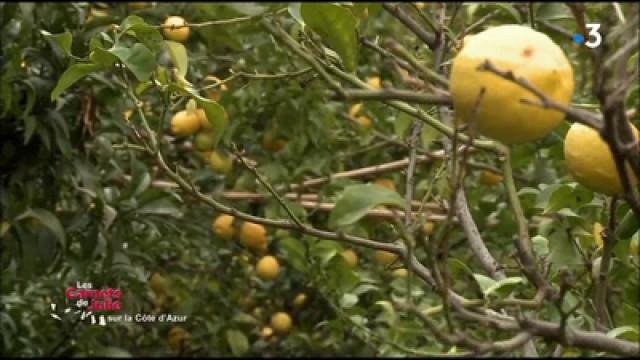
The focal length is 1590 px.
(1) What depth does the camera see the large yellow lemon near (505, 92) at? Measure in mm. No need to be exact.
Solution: 925mm
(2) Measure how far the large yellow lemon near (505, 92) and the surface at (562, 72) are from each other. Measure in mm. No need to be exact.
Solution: 48mm
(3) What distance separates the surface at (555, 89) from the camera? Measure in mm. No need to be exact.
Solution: 949mm
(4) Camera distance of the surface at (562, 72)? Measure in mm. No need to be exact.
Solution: 953mm
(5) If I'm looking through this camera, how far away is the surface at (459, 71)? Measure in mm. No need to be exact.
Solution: 937mm
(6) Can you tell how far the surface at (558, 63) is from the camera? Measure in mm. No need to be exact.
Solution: 953mm
